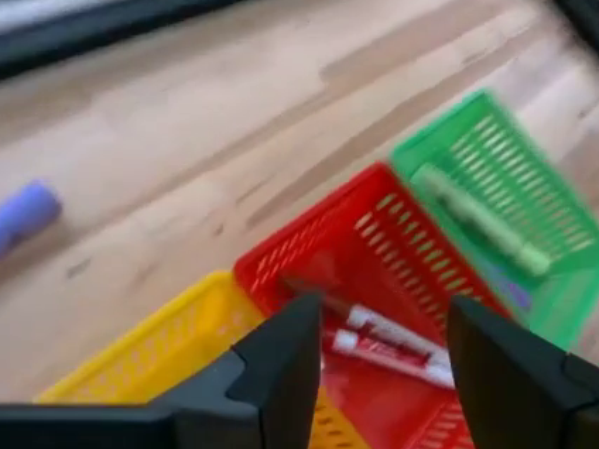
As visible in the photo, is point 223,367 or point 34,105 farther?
point 34,105

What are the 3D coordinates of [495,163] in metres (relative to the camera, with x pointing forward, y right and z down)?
(0.320, 0.142, -0.045)

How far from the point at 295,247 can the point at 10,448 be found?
0.212 meters

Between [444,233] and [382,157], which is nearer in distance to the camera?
[444,233]

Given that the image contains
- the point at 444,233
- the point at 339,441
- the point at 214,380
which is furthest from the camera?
the point at 444,233

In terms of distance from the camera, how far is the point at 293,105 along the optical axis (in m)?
0.318

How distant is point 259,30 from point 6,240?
0.690ft

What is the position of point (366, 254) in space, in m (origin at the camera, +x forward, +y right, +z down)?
(0.288, 0.043, 0.019)

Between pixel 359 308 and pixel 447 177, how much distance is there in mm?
136

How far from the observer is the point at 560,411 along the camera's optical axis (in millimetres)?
57

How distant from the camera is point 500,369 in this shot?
2.93 inches

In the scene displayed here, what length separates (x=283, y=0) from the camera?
0.351 meters

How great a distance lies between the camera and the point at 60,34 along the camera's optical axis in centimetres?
26.4

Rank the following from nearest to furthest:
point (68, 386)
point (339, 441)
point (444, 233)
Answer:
point (68, 386)
point (339, 441)
point (444, 233)

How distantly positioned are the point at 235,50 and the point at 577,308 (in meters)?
0.280

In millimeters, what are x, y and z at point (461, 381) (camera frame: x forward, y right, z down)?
(92, 34, 33)

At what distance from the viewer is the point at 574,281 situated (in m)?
0.292

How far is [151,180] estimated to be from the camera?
26.8 cm

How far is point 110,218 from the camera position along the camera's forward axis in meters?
0.254

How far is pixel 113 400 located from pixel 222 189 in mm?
125

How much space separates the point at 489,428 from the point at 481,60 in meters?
0.398

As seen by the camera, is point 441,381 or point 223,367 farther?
point 441,381

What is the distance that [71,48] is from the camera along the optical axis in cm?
27.4
